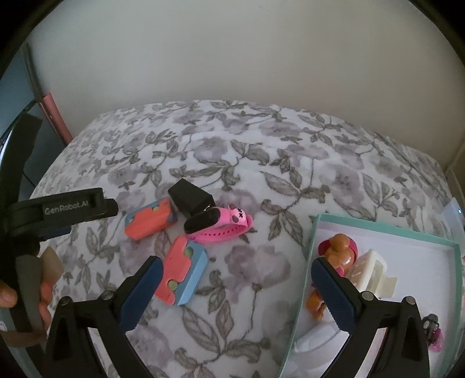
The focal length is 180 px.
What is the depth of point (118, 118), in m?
0.46
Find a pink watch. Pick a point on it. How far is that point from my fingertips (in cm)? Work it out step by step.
Where the fingertips would meet: at (237, 254), depth: about 12.9 cm
Pink watch: at (217, 225), depth: about 15.3 cm
Ahead = object depth - fingertip depth = 15.3 - 12.9 = 2.4 cm
Right of the fingertips: about -1.7 cm
Down from the fingertips: about -1.9 cm
Distance = sqrt(ahead^2 + right^2 + down^2) = sqrt(2.4^2 + (-1.7)^2 + (-1.9)^2) = 3.5 cm
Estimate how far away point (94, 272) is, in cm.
17.8
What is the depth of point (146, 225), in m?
0.19
